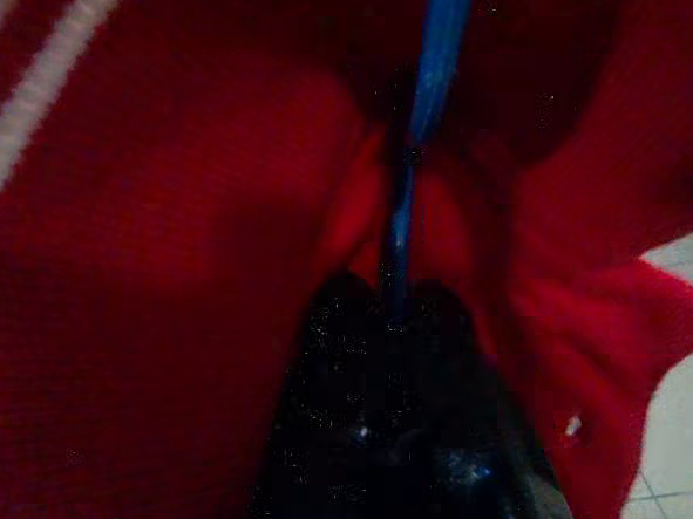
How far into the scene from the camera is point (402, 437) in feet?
0.19

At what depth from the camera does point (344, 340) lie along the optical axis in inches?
2.68

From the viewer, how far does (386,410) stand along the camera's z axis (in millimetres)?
60

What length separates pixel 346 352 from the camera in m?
0.07

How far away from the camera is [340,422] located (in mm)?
59

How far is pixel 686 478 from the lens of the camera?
0.87 m

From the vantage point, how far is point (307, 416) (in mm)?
60
